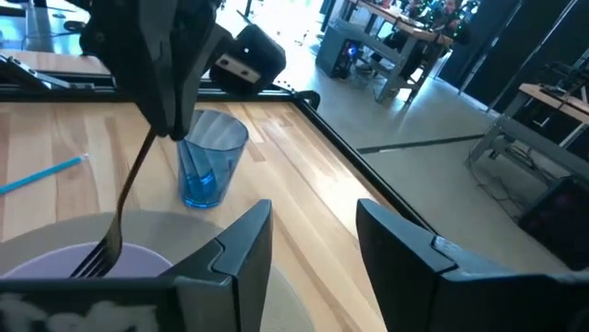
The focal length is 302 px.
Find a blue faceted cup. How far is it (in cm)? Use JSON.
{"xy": [209, 171], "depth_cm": 36.8}
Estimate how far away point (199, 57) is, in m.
0.167
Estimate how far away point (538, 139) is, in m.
2.418
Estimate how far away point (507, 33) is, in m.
3.725
